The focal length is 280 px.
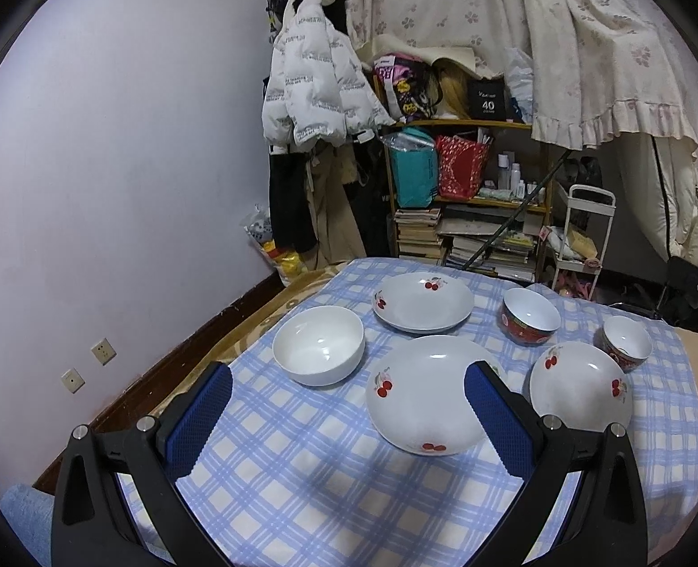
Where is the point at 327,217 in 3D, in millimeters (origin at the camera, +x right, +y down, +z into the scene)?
(-96, -297, 1212)

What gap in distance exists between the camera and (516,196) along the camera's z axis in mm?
956

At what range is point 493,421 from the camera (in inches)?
3.05

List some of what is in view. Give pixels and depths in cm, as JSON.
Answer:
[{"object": "checked tablecloth", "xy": [308, 463], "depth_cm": 28.1}]

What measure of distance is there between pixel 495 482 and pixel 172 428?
32.3 cm

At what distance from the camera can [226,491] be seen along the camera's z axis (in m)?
0.244

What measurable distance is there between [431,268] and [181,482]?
0.636 meters

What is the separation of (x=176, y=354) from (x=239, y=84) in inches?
50.88

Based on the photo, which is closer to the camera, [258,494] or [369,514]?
[369,514]

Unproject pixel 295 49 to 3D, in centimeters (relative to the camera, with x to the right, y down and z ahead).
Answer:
(-18.2, -79.8, 67.7)

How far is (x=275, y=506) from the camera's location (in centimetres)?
23.0

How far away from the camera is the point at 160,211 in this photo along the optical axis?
0.887 metres

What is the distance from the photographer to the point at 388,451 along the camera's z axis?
284 mm

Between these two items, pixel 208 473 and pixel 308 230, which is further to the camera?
pixel 308 230

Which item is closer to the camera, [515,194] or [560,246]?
[560,246]

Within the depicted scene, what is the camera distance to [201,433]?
0.073 metres

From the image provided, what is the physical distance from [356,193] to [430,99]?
0.547 m

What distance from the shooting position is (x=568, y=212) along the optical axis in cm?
67.2
